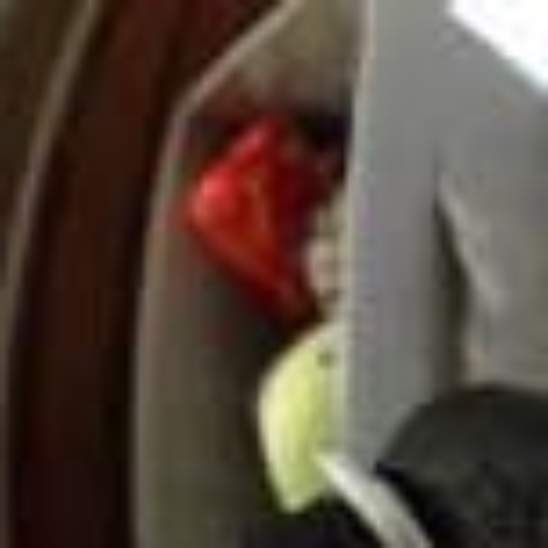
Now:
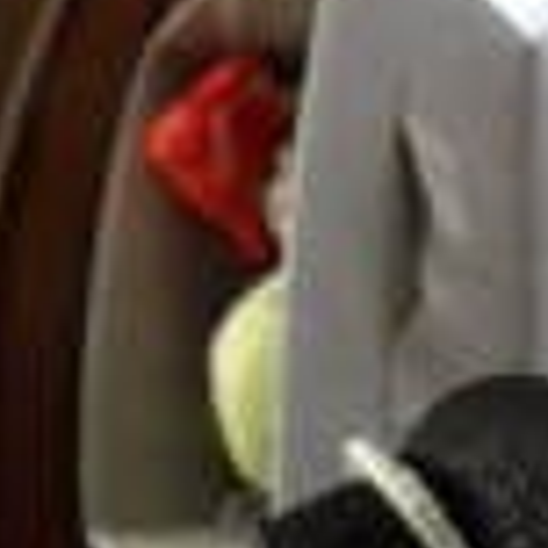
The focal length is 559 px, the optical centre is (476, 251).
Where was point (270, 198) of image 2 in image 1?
[309, 257]
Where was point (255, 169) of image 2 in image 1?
[293, 229]
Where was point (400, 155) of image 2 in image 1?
[437, 221]
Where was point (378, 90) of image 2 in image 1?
[414, 171]
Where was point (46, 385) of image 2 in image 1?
[85, 424]
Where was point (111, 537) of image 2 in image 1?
out of view
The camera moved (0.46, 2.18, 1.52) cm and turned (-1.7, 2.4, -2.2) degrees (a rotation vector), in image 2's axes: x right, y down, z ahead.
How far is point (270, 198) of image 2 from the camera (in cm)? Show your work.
Same point in image 1: (309, 257)
Lens distortion: too large to triangulate
Depth by eye ~ 33.7 cm
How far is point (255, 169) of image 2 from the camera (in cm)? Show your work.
Same point in image 1: (293, 229)
Lens distortion: too large to triangulate
Depth by eye ~ 33.6 cm
